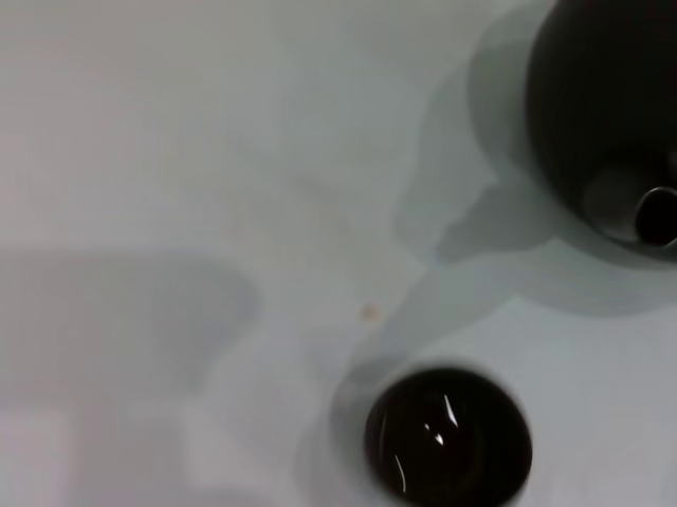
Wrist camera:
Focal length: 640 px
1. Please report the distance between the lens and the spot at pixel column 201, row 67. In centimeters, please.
26.4
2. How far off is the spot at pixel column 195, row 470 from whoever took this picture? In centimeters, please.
20.9
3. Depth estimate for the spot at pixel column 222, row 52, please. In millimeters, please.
269
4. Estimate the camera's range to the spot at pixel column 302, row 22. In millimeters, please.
280
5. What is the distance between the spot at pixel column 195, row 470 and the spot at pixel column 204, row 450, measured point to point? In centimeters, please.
0.7
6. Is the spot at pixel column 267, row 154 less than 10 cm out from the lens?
No.
